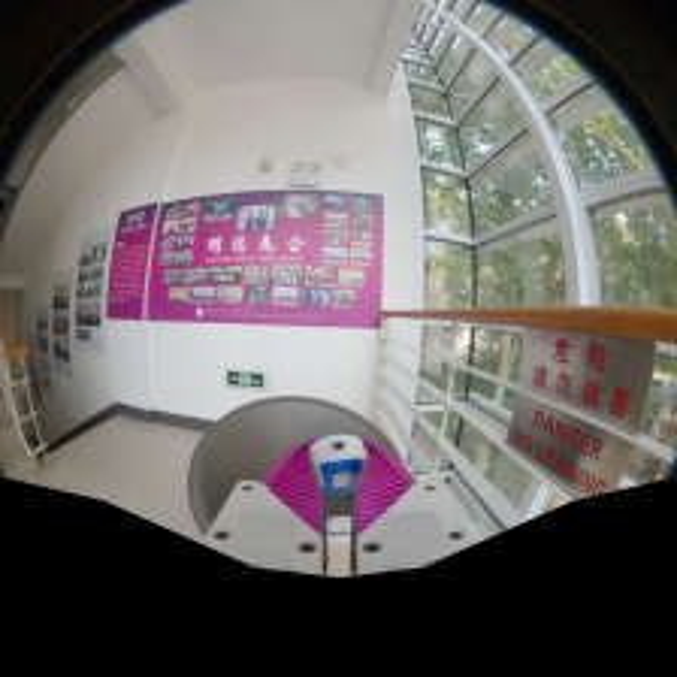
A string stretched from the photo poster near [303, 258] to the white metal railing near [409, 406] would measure 1.44 metres.
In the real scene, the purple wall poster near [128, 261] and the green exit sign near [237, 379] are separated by 1.73 metres, point to point.
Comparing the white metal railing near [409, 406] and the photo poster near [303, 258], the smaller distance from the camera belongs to the white metal railing.
